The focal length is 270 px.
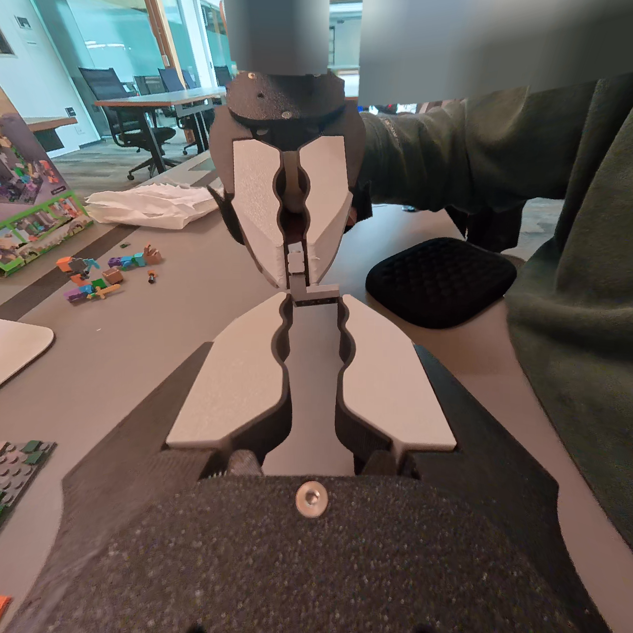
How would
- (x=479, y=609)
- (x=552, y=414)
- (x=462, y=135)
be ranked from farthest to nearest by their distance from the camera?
(x=462, y=135)
(x=552, y=414)
(x=479, y=609)

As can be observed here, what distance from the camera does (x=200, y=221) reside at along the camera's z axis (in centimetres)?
50.4

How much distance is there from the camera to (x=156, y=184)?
0.690m

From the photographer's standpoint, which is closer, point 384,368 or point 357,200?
point 384,368

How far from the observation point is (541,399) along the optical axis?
21.0 cm

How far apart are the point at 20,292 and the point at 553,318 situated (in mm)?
596

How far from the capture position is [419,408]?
0.234 feet

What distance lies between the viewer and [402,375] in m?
0.082

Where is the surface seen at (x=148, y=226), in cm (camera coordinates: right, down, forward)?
(-30.3, -16.2, 47.8)

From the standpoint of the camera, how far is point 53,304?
1.070 feet

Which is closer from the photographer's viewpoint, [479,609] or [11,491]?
[479,609]

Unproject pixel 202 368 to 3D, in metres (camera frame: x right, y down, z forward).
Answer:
(-0.035, 0.016, 0.082)

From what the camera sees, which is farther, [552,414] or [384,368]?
[552,414]

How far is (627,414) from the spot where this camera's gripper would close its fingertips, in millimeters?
195

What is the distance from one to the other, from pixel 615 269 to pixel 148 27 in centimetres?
710.9

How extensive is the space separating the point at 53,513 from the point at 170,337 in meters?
0.152

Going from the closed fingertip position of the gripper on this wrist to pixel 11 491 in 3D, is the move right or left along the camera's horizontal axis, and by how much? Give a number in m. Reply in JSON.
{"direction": "left", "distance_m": 0.199}

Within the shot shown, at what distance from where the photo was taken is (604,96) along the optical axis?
0.641 feet

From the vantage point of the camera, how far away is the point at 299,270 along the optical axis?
13.1 centimetres

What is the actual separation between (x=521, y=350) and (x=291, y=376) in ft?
0.693

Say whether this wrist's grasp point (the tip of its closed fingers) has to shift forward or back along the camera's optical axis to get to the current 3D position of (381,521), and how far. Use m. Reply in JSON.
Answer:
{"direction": "back", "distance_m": 0.097}

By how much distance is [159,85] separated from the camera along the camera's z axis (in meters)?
4.621

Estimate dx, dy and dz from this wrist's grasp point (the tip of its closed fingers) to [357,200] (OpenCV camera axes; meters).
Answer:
(0.034, -0.081, 0.064)

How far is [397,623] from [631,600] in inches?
8.05

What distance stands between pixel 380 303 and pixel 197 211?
0.356 meters

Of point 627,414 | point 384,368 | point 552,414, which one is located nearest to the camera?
point 384,368

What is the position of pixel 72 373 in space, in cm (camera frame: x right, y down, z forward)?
(-22.8, 5.3, 24.8)
